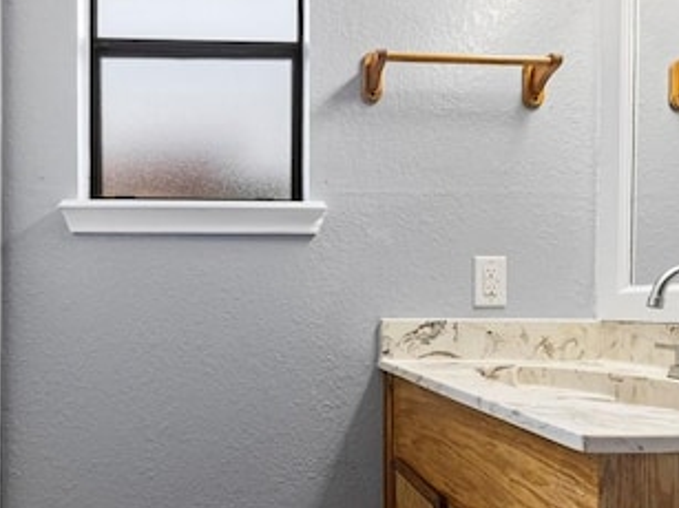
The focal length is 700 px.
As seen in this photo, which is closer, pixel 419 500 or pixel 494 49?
pixel 419 500

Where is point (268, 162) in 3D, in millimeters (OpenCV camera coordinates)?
(-188, -232, 1818)

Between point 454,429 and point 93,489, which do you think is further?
point 93,489

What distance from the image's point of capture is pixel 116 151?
1.75m

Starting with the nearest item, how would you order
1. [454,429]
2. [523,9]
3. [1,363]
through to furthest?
[454,429] → [1,363] → [523,9]

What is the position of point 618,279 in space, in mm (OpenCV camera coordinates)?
(634, 67, 1735)

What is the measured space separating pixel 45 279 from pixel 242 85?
699 millimetres

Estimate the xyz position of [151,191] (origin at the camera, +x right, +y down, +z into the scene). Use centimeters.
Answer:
(-48, -16, 175)

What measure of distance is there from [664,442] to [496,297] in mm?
1009

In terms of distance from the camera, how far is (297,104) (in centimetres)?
184

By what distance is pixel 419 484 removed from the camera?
1.35 metres

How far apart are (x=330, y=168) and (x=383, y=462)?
70 cm

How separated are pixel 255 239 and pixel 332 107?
1.18ft

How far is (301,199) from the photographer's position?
179cm

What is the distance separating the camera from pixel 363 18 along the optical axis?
1.72 m

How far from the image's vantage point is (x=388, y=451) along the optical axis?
1616mm

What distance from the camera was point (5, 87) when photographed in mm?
1574

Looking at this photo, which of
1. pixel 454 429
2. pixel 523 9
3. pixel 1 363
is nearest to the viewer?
pixel 454 429

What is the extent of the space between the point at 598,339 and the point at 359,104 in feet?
2.59

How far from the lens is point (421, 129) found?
1729 millimetres

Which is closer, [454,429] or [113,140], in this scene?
[454,429]

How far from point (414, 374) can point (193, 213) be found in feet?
2.03

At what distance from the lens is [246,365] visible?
5.27ft
